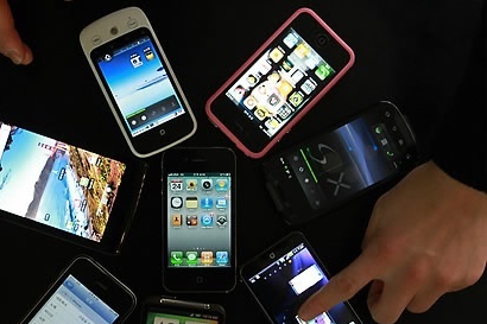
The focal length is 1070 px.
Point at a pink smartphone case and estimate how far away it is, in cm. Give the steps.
Position in the image: (303, 109)
Edge pixels: (227, 135), (334, 31)
Size in the image = sqrt((334 - 227)**2 + (135 - 31)**2) = 149 px
Real size ~ 11.8 cm
Distance = focal length * real size / size in the image = 1070 * 11.8 / 149 = 84.7 cm
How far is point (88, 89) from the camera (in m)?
0.845
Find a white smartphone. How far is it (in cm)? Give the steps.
Position in the image: (138, 81)
Edge pixels: (106, 16), (169, 146)
Size in the image = sqrt((169 - 106)**2 + (146 - 16)**2) = 144 px
Real size ~ 11.4 cm
Distance = focal length * real size / size in the image = 1070 * 11.4 / 144 = 84.7 cm
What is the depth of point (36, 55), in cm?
84.6
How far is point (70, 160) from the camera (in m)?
0.842
